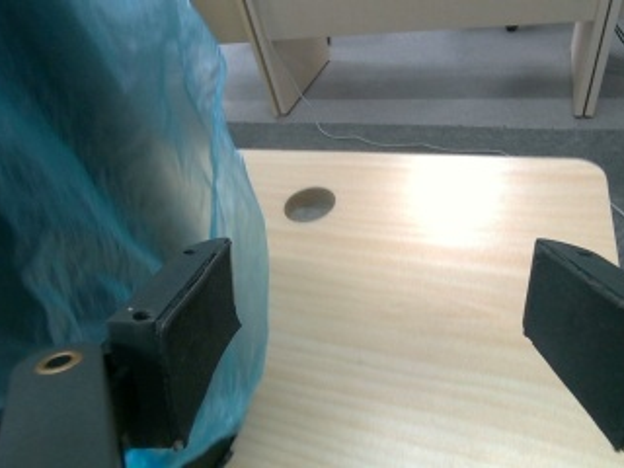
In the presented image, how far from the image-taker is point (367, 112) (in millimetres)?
1712

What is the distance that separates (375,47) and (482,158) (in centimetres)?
196.8

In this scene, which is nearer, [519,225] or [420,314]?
[420,314]

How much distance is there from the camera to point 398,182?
394 millimetres

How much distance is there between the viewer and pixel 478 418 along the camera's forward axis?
0.766ft

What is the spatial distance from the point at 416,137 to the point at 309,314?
1326mm

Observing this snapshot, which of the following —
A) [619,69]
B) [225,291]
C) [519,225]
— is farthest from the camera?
[619,69]

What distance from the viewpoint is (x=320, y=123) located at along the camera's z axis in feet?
5.661

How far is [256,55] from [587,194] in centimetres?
157.1

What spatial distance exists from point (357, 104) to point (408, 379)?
164.6 cm

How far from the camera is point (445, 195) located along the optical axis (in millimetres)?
366

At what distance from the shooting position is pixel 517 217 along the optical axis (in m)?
0.329

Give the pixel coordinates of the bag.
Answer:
(73, 176)

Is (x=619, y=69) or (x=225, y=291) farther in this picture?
(x=619, y=69)

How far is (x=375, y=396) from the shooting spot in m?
0.258

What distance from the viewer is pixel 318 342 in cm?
29.5

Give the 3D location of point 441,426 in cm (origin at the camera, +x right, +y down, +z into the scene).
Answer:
(7.4, 10.9, 23.6)

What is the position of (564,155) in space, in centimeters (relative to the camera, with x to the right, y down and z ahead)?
(79.3, -24.8, 127.4)
